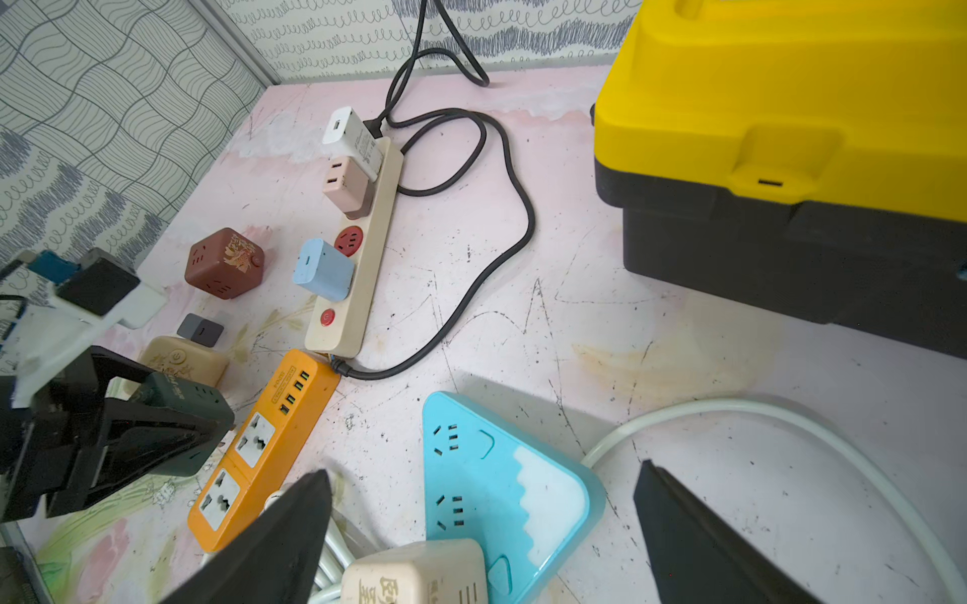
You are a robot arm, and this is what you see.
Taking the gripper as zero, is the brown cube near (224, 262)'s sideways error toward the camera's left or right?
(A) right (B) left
(B)

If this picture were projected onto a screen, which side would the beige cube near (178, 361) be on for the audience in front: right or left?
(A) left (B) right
(A)

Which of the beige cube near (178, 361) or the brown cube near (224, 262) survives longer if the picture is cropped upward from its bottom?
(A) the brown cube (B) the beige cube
(A)

